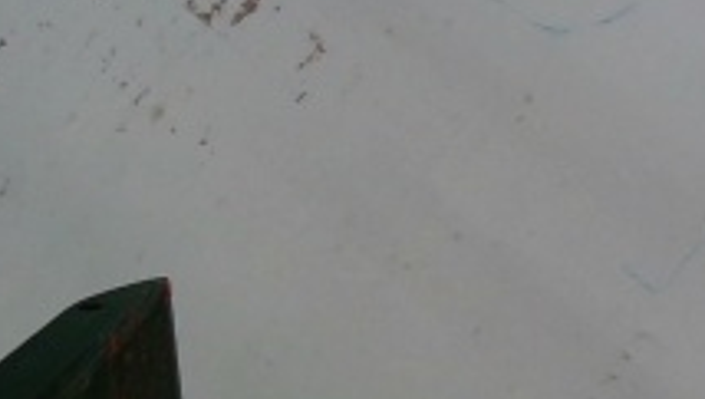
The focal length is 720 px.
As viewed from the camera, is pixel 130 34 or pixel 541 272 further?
pixel 130 34

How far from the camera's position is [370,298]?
255 mm

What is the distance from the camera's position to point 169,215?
0.278 meters

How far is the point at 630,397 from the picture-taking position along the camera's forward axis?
0.755 feet

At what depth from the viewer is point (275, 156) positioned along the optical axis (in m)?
0.276

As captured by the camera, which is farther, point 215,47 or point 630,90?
point 215,47

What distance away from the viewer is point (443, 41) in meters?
0.276

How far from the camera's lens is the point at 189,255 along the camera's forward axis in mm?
272

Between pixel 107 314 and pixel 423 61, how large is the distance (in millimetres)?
208

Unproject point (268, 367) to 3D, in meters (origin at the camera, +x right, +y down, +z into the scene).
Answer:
(-0.030, 0.060, 0.256)

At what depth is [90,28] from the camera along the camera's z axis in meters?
0.303

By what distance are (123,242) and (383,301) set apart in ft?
0.334

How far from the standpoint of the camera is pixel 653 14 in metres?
0.264

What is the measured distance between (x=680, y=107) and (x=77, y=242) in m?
0.230

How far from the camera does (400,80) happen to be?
0.275 m

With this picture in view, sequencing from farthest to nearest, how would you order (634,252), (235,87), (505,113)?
(235,87), (505,113), (634,252)

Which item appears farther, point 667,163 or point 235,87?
point 235,87

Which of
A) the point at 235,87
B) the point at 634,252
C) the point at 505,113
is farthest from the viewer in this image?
the point at 235,87

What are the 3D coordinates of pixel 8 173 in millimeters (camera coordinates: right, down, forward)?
(-133, -9, 294)

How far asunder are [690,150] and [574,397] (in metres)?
0.097

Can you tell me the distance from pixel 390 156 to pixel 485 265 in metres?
0.054

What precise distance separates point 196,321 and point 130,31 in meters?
0.120

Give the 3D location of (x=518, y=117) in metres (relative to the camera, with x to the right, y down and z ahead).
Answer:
(0.062, -0.030, 0.263)
